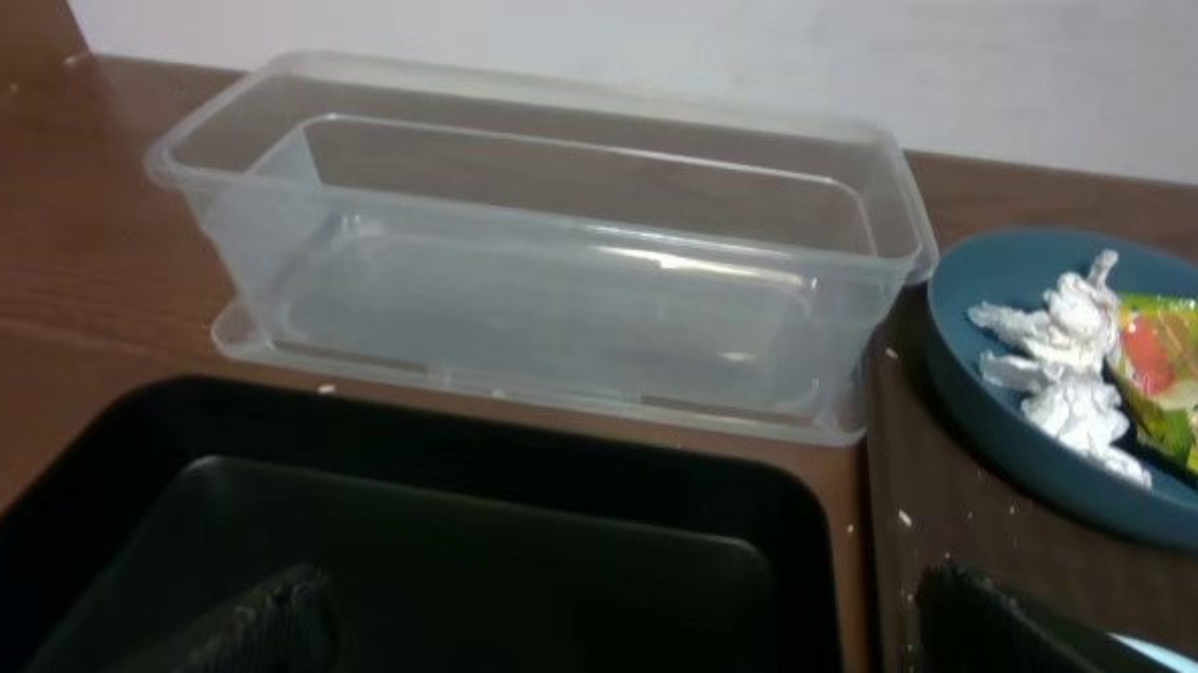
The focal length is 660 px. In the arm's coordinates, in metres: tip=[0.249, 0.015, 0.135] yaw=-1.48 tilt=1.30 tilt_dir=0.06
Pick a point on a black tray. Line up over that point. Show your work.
Black tray: pixel (585, 581)
Where the gripper would land: below the image
Offset right in the image ~ 0.000 m
Offset up in the image ~ 0.083 m
Image right, in the arm's axes = (cos(yaw), sin(yaw)) = (cos(-1.48), sin(-1.48)) = (0.091, -0.996)
Image up, in the arm's axes = (-sin(yaw), cos(yaw)) = (0.996, 0.091)
Move = offset right * image right + offset up * image up = 0.000 * (0.091, -0.996) + 0.083 * (0.996, 0.091) = (0.083, 0.008) m
Target = tip + move = (0.249, 0.015) + (0.083, 0.008) = (0.332, 0.023) m
Length of the move = sqrt(0.083**2 + 0.008**2) = 0.083 m
Lined up before moving (within 0.02 m)? 0.083 >= 0.02, so no
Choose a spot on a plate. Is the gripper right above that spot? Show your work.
Plate: pixel (1003, 264)
Where the gripper would land: below the image
Offset right in the image ~ 0.230 m
Offset up in the image ~ 0.271 m
Image right, in the arm's axes = (cos(yaw), sin(yaw)) = (cos(-1.48), sin(-1.48)) = (0.091, -0.996)
Image up, in the arm's axes = (-sin(yaw), cos(yaw)) = (0.996, 0.091)
Move = offset right * image right + offset up * image up = 0.230 * (0.091, -0.996) + 0.271 * (0.996, 0.091) = (0.291, -0.204) m
Target = tip + move = (0.249, 0.015) + (0.291, -0.204) = (0.540, -0.189) m
Length of the move = sqrt(0.291**2 + (-0.204)**2) = 0.355 m
Lined up (within 0.02 m)? 0.355 >= 0.02, so no
